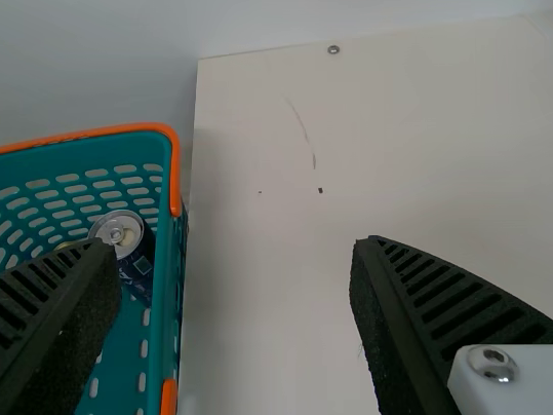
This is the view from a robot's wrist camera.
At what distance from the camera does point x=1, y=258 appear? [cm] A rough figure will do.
45
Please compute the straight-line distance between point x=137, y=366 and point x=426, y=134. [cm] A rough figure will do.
41
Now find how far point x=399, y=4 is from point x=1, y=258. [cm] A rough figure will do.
55
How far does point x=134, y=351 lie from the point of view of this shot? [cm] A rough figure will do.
46
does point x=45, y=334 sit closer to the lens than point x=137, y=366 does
yes
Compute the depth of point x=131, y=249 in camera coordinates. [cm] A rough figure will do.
36
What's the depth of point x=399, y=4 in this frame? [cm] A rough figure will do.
47
